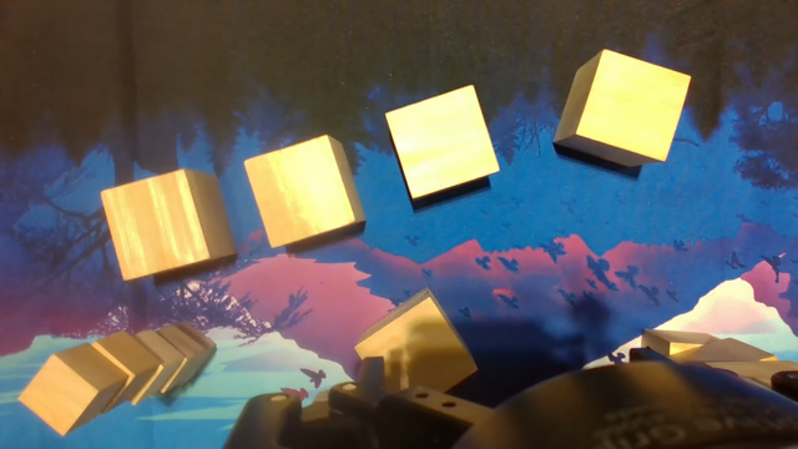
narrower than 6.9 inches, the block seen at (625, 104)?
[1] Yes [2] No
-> [1]
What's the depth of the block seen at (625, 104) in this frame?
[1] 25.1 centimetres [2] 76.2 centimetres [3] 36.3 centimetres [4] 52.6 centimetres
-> [3]
